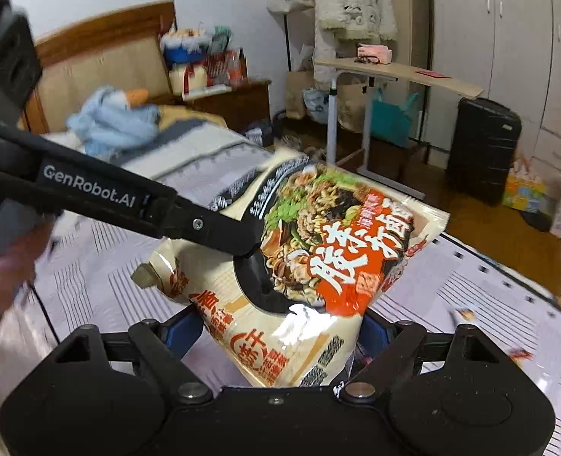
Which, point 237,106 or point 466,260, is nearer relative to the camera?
point 466,260

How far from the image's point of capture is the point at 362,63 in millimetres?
934

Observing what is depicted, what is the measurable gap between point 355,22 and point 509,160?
3.410 feet

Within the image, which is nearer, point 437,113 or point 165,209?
point 165,209

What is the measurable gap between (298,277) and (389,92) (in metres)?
1.864

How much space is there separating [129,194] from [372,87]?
1.337m

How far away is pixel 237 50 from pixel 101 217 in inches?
58.41

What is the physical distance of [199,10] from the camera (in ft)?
3.915

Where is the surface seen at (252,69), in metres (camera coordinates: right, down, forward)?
(-0.174, -1.024, 1.634)

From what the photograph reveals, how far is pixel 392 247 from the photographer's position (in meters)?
0.139

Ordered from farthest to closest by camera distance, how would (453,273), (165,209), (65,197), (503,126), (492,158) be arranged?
(492,158)
(503,126)
(453,273)
(165,209)
(65,197)

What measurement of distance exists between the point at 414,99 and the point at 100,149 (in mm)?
1489

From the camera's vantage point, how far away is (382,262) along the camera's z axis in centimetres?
13.2

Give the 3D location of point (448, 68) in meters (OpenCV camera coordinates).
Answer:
(0.919, -0.889, 1.178)

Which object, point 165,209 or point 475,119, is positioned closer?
point 165,209

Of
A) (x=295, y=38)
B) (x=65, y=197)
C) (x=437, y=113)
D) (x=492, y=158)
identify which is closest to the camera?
(x=65, y=197)

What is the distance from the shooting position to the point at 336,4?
1.043m

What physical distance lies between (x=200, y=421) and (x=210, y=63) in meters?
1.575

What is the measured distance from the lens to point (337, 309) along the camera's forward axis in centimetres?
11.8

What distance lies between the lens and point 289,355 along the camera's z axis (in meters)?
0.113

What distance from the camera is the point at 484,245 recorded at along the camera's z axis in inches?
41.65

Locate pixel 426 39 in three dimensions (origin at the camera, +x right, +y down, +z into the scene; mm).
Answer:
(820, -1071, 1185)

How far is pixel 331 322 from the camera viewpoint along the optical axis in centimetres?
11.5
